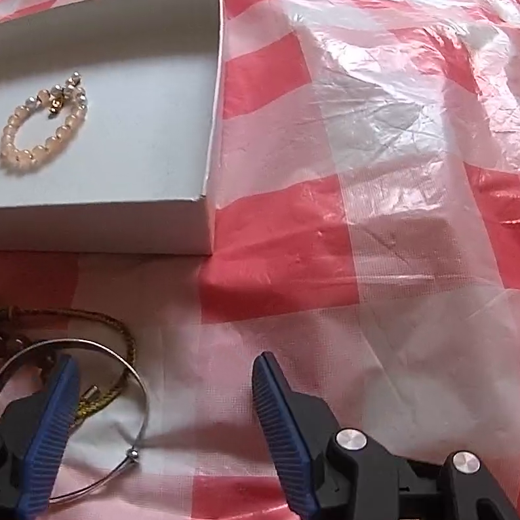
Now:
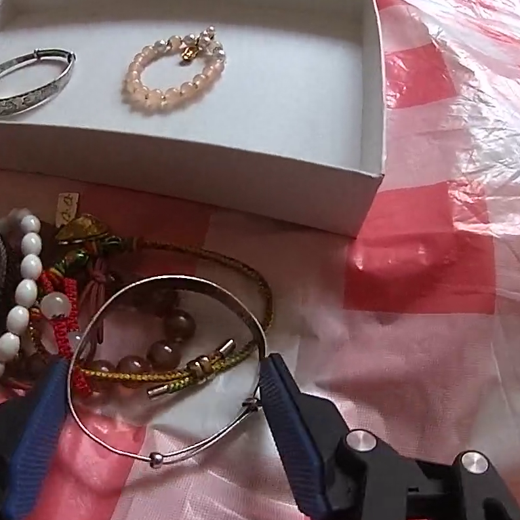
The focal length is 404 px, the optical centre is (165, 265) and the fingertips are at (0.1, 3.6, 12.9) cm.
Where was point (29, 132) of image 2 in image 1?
out of view
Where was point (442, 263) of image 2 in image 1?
[295, 265]
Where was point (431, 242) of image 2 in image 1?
[283, 245]
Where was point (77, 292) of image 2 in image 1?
out of view
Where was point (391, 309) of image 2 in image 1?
[249, 322]
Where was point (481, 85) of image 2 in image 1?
[339, 65]
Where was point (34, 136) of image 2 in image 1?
out of view
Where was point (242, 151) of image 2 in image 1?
[91, 203]
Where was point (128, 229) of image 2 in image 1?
[8, 294]
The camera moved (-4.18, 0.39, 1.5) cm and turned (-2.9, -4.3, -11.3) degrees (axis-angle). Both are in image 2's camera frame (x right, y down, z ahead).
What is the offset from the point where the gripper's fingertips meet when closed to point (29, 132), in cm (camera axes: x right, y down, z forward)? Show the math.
In image 1: out of view, so can't triangulate
Depth by eye ~ 15.5 cm
Right of the camera ~ -5.7 cm
Down from the camera ~ -5.5 cm
From the fingertips = (right, down, depth) - fingertips = (-5.7, -5.5, 15.5) - (0.1, 3.6, 12.9) = (-5.8, -9.1, 2.6) cm
Between the fingers? no
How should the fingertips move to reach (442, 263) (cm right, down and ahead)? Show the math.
In image 1: (295, 265)
Lens distortion: too large to triangulate
Depth by eye ~ 12.0 cm
Right of the camera ~ 9.9 cm
Down from the camera ~ 0.0 cm
From the fingertips = (right, down, depth) - fingertips = (9.9, 0.0, 12.0) - (0.1, 3.6, 12.9) = (9.8, -3.6, -0.9) cm
Between the fingers? no
